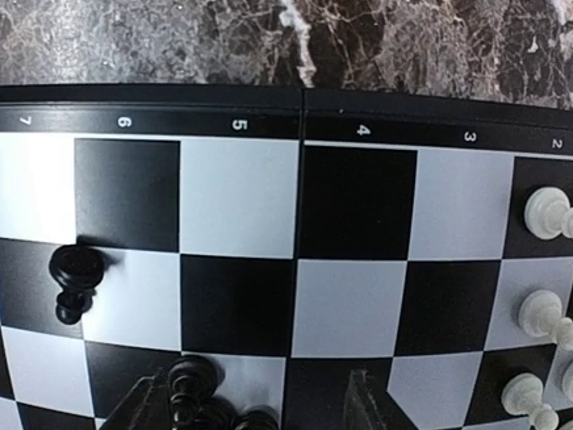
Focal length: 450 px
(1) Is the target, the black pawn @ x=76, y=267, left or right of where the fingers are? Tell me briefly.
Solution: The black pawn @ x=76, y=267? left.
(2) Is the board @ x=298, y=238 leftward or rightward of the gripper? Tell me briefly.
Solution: Easy: right.
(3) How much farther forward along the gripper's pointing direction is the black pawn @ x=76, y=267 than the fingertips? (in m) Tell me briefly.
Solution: Roughly 0.028 m ahead of the tips.
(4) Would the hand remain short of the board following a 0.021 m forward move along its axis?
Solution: yes
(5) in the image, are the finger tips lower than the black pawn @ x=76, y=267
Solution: Yes.
